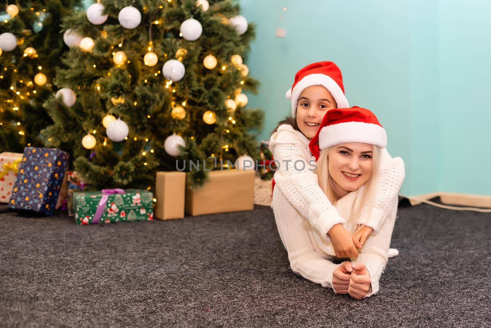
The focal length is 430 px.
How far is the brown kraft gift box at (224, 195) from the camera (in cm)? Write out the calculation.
Opposite edges: (185, 195), (254, 188)
True span ≈ 36.1 cm
Apparent span = √((254 - 185)² + (195 - 188)²) = 69 px
Distance from the camera = focal length · true span / apparent span = 430 · 36.1 / 69 = 225.0 cm
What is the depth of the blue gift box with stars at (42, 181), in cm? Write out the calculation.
Opposite edges: (49, 148), (31, 211)
True span ≈ 31.1 cm
Apparent span = √((49 - 31)² + (211 - 148)²) = 66 px
Distance from the camera = focal length · true span / apparent span = 430 · 31.1 / 66 = 202.6 cm
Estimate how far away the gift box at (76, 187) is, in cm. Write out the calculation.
Opposite edges: (73, 170), (72, 216)
True span ≈ 22.3 cm
Apparent span = √((73 - 72)² + (216 - 170)²) = 46 px
Distance from the camera = focal length · true span / apparent span = 430 · 22.3 / 46 = 208.5 cm
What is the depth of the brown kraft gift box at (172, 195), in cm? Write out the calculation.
Opposite edges: (171, 171), (169, 219)
True span ≈ 23.4 cm
Apparent span = √((171 - 169)² + (219 - 171)²) = 48 px
Distance from the camera = focal length · true span / apparent span = 430 · 23.4 / 48 = 209.6 cm
